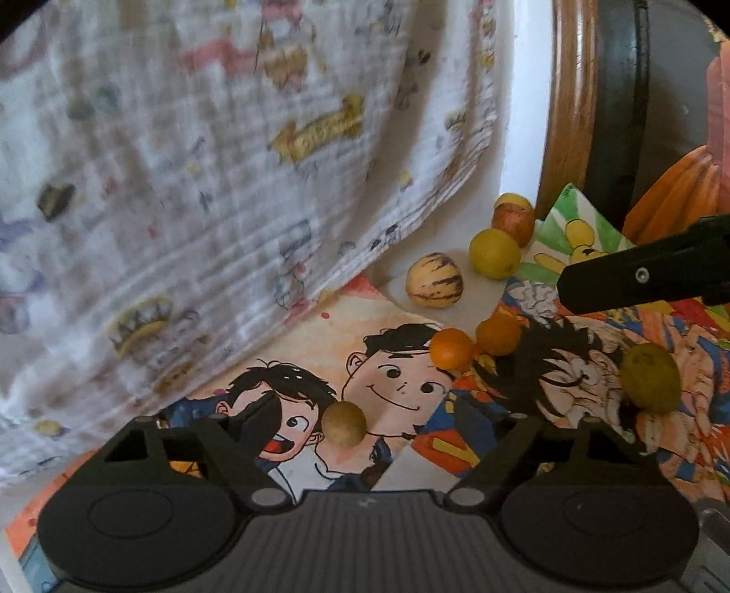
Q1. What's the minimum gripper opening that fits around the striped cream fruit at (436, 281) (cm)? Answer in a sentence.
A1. A gripper closing on the striped cream fruit at (436, 281) needs an opening of about 5.3 cm.

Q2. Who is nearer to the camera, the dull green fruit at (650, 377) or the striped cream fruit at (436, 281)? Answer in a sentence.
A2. In this photo, of the dull green fruit at (650, 377) and the striped cream fruit at (436, 281), the one closer to the camera is the dull green fruit.

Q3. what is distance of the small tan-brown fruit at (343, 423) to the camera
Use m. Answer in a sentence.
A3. Relative to the camera, the small tan-brown fruit at (343, 423) sits at a depth of 0.190 m.

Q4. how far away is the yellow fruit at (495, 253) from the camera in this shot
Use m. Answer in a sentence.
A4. The yellow fruit at (495, 253) is at a depth of 0.345 m.

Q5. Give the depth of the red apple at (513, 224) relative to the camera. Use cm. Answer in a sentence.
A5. From the viewpoint of this photo, the red apple at (513, 224) is 41.9 cm away.

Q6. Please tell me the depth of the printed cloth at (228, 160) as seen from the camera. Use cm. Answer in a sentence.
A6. The printed cloth at (228, 160) has a depth from the camera of 14.1 cm.

